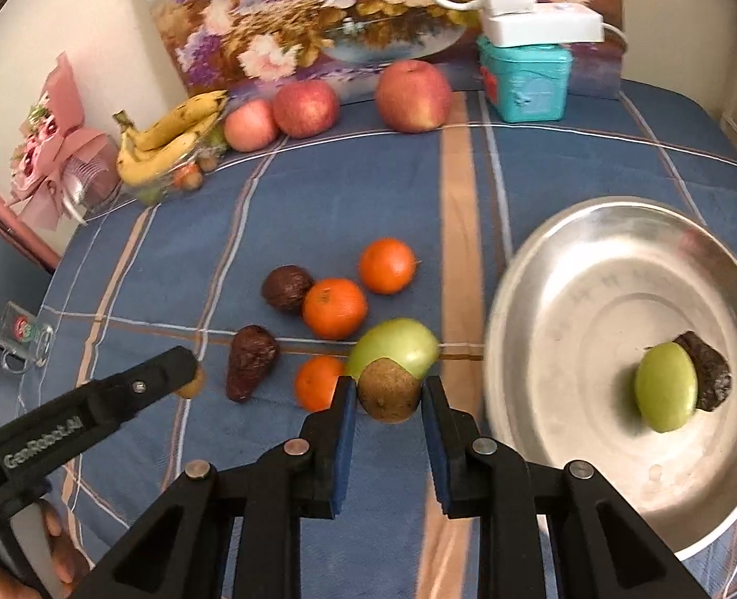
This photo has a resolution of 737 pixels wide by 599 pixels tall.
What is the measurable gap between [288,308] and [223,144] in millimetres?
286

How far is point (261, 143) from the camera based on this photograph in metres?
0.344

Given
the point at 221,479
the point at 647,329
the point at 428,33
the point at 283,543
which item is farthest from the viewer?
the point at 428,33

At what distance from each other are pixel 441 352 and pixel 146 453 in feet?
0.849

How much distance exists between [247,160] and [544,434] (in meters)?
0.396

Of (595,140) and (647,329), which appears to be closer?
(647,329)

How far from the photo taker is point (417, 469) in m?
0.159

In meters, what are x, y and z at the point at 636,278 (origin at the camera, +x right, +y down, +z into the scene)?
(0.182, -0.015, 0.165)

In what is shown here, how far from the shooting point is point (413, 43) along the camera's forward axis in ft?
0.900

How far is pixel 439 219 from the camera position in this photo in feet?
0.733

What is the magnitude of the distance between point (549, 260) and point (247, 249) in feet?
0.781

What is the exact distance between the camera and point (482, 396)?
167 mm

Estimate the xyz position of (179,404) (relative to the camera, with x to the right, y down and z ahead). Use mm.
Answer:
(-154, 84, 221)

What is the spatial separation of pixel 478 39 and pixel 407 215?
0.691 feet

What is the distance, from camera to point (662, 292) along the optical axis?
0.506 ft

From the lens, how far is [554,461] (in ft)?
0.451

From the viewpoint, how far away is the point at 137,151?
355mm

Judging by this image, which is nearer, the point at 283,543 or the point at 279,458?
the point at 283,543

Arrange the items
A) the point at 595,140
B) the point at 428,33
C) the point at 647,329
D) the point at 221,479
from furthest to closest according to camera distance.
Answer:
the point at 428,33, the point at 595,140, the point at 647,329, the point at 221,479

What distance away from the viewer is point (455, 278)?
8.01 inches

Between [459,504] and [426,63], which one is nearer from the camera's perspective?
[459,504]

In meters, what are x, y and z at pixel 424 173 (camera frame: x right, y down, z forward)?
(0.045, -0.104, 0.249)

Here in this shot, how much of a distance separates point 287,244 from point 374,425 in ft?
0.522
